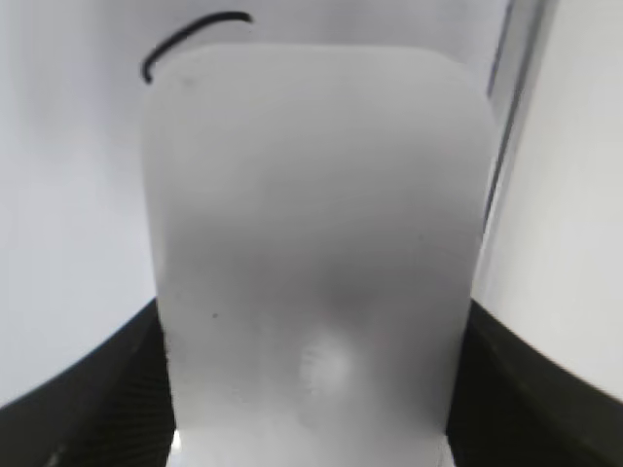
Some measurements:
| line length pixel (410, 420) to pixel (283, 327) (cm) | 4 |
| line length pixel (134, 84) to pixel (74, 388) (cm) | 12 |
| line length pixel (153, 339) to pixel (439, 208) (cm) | 6 |
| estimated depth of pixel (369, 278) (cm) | 9 |
